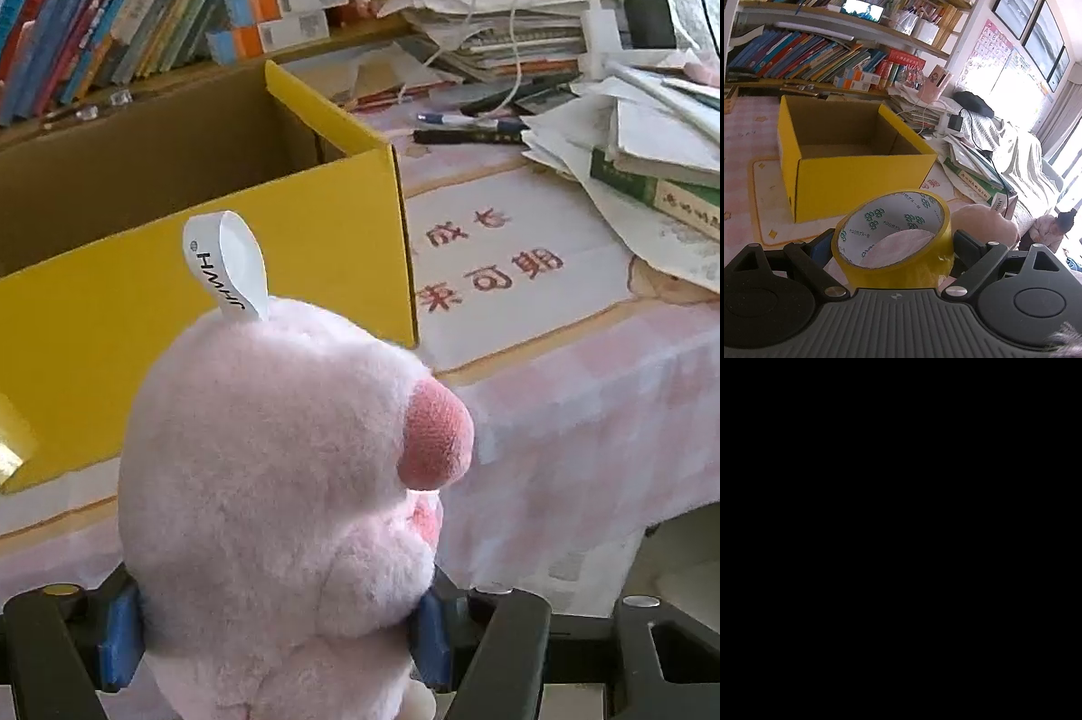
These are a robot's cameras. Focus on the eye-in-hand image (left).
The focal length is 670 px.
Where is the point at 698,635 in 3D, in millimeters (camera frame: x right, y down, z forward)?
(45, 35, 76)

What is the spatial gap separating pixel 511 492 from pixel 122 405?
0.702 ft

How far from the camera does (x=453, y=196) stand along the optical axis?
503 millimetres

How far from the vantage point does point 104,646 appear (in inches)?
3.26

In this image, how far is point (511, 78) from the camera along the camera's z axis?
661 mm

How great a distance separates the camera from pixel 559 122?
54.9 cm

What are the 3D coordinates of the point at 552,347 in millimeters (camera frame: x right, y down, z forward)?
(106, -8, 363)

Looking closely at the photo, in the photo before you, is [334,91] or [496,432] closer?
[496,432]

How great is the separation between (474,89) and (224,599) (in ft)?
2.178

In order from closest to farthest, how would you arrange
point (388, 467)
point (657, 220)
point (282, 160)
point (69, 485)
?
point (388, 467) → point (69, 485) → point (657, 220) → point (282, 160)

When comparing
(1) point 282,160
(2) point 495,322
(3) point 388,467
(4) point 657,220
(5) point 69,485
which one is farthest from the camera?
(1) point 282,160

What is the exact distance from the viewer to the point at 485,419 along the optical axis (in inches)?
13.00

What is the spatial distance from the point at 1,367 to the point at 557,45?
2.099ft

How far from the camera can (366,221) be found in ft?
1.035

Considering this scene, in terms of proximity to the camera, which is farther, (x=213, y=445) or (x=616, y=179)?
(x=616, y=179)

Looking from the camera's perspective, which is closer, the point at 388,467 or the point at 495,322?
the point at 388,467

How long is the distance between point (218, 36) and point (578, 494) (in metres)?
0.691

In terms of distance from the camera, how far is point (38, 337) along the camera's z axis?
11.07 inches

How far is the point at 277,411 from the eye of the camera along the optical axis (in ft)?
0.334

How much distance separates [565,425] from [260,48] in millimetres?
646

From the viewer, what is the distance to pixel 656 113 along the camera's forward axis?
1.587ft

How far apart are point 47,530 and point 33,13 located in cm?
70.1

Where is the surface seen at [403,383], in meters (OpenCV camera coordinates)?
(0.007, 0.003, 0.103)
